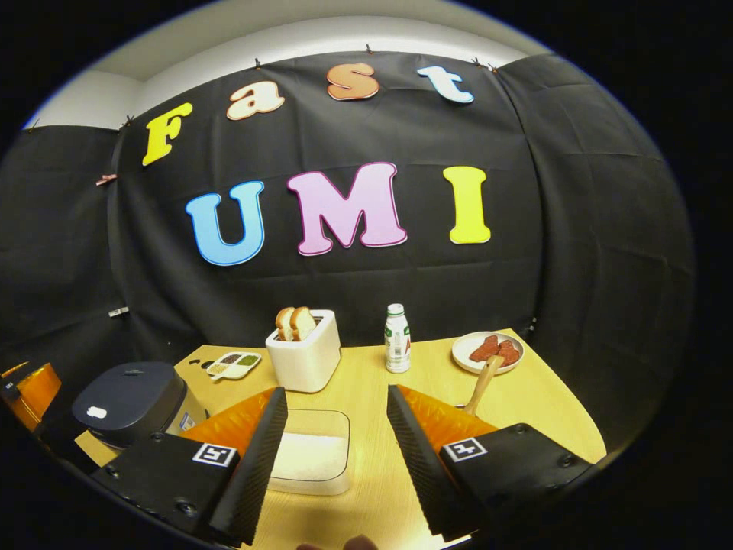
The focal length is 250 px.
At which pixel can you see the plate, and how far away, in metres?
(464, 353), 0.619 metres

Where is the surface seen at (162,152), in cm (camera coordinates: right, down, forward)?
(-82.5, -60.4, 63.6)

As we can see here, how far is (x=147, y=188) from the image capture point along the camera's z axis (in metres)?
0.664

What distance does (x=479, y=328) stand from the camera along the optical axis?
878 mm

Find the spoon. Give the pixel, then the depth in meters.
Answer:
(480, 386), 0.286 meters

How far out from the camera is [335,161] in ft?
2.451

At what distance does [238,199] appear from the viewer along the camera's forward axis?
2.431 ft

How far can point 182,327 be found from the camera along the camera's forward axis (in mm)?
757

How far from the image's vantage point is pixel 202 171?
0.693 m

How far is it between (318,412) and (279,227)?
0.644m

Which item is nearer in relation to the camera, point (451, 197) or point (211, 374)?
point (211, 374)

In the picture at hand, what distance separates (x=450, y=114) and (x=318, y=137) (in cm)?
52.7

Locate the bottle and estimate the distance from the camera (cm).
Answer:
[398, 338], 56.7 cm

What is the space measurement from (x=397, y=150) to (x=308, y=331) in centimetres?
71.1

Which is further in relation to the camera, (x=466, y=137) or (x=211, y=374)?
(x=466, y=137)

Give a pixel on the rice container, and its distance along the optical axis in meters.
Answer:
(311, 454), 0.318 meters

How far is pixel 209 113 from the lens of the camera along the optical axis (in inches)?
25.15

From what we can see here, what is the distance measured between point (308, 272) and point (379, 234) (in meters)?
0.274

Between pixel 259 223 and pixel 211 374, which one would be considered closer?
pixel 211 374

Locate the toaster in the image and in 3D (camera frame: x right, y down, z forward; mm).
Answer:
(304,359), at (-133, 211, 501)

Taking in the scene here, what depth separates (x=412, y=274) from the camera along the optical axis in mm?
831

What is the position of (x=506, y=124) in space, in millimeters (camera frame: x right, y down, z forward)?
(626, -719, 733)

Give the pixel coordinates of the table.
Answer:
(531, 413)
